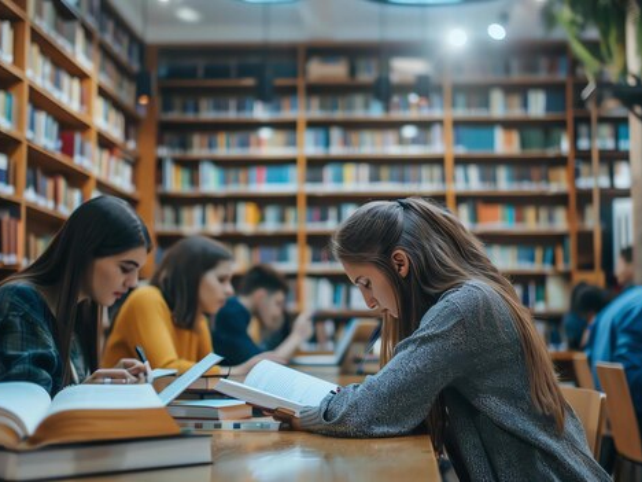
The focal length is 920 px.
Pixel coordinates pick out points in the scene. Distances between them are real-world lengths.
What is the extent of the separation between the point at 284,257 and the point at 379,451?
20.5ft

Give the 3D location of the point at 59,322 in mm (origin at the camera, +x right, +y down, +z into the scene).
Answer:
(-535, 166, 1881)

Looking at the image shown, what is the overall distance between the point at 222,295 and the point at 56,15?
3176 millimetres

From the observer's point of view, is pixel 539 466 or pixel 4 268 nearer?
pixel 539 466

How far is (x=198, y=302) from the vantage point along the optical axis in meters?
3.22

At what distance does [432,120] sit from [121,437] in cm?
680

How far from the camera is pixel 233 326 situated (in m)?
3.90

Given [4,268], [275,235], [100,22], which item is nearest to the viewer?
[4,268]

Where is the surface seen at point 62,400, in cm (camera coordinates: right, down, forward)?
(-32, 20, 115)

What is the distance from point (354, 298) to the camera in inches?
299

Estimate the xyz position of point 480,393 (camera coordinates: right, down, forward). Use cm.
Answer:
(26, 25, 152)

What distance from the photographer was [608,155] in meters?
7.56

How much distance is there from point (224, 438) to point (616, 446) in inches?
88.8

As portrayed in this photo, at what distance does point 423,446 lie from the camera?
4.58ft

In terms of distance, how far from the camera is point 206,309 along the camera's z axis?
327 centimetres

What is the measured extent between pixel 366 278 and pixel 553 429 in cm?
43

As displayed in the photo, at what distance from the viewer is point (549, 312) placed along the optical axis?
24.7 ft

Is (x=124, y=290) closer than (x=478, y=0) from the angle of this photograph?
Yes

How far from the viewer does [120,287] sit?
2.04 m

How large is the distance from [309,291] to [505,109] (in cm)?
222

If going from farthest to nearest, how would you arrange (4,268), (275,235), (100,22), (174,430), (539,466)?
(275,235), (100,22), (4,268), (539,466), (174,430)

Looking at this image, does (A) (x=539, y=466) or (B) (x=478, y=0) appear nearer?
(A) (x=539, y=466)

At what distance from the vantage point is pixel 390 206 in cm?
169
